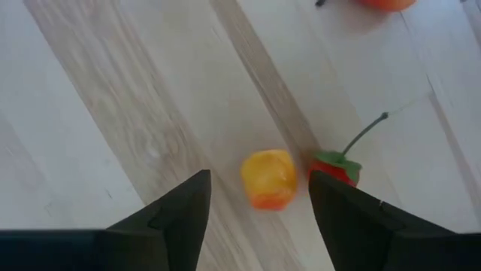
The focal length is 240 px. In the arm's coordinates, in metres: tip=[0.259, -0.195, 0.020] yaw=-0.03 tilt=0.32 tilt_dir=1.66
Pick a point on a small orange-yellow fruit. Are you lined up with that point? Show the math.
Small orange-yellow fruit: pixel (268, 178)
Where the gripper would land: (264, 178)
Gap right in the image: about 0.002 m
Gap up in the image: about -0.001 m
Image right, in the arm's axes = (cos(yaw), sin(yaw)) = (cos(-0.03), sin(-0.03)) = (1.000, -0.030)
Image up, in the arm's axes = (-sin(yaw), cos(yaw)) = (0.030, 1.000)
Move = gap right * image right + gap up * image up = 0.002 * (1.000, -0.030) + (-0.001) * (0.030, 1.000) = (0.002, -0.001) m
New position = tip + move = (0.259, -0.195) + (0.002, -0.001) = (0.261, -0.196) m
Length of the move = sqrt(0.002^2 + (-0.001)^2) = 0.002 m
Lined up (within 0.02 m)? 0.002 < 0.02, so yes
